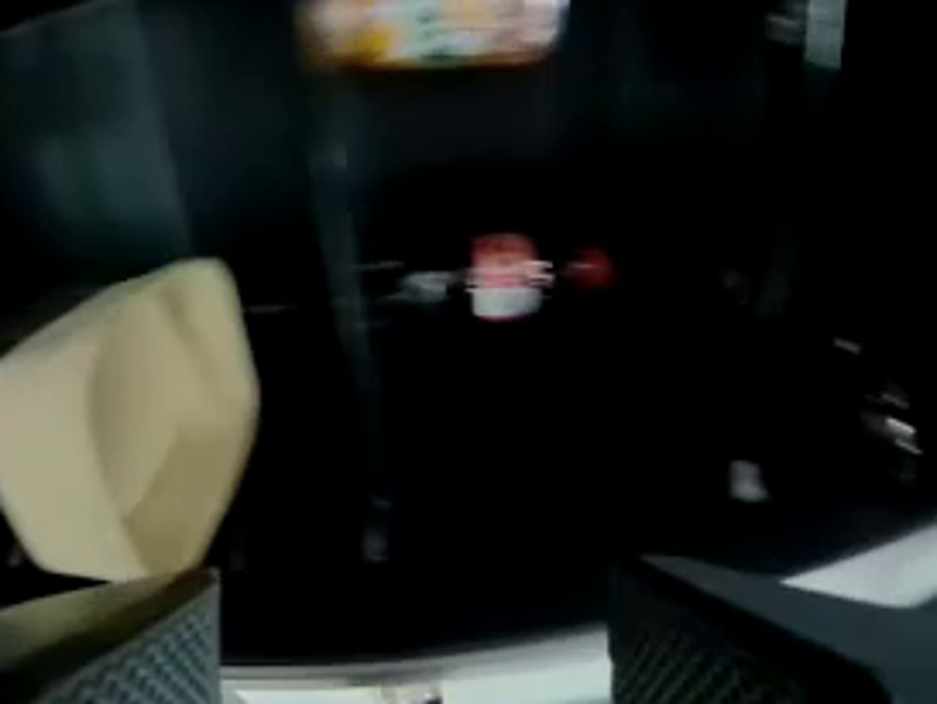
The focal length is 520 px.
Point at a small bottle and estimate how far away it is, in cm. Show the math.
Location: (506, 269)
Endpoints: (509, 235), (509, 321)
Apparent size = 321 - 235 = 86 px
Real size ~ 5.9 cm
Distance from the camera = focal length * real size / apparent size = 520 * 5.9 / 86 = 35.7 cm
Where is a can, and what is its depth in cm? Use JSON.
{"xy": [434, 12], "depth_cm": 27.0}
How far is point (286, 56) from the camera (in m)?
0.33
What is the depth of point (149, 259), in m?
0.42
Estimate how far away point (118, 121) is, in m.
0.35
